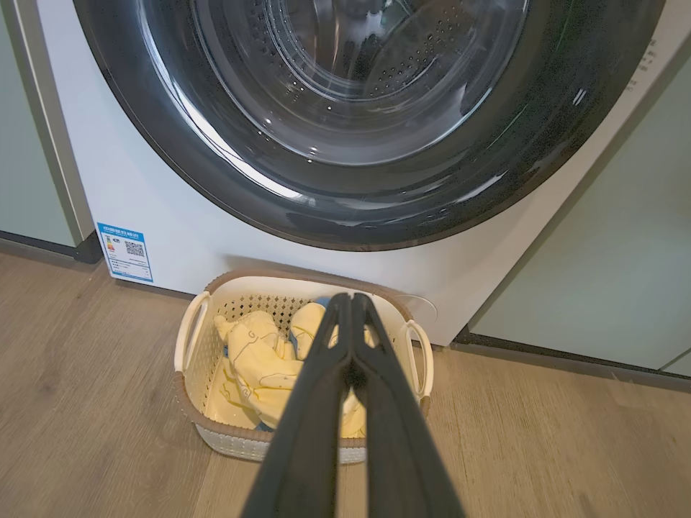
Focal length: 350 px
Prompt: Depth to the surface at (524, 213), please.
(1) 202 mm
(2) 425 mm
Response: (2) 425 mm

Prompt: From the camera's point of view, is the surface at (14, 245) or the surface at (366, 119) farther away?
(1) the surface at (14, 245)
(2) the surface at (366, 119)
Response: (1) the surface at (14, 245)

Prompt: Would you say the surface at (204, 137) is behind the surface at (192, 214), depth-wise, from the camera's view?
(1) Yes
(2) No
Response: (2) No

